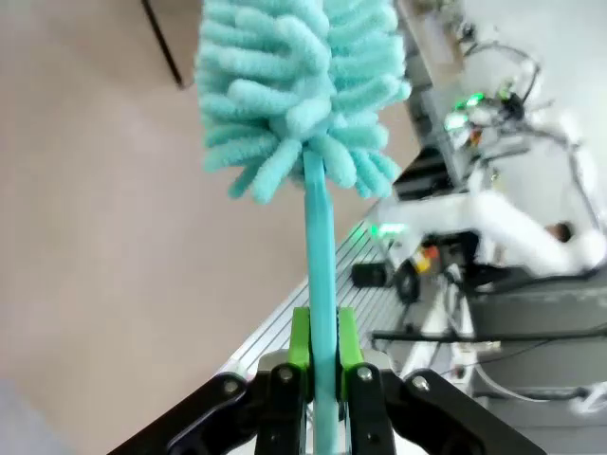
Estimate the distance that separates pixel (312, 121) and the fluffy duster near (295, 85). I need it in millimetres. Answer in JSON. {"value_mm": 15}
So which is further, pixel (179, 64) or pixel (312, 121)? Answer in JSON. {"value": "pixel (179, 64)"}
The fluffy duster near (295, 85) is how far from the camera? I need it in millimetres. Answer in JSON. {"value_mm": 116}
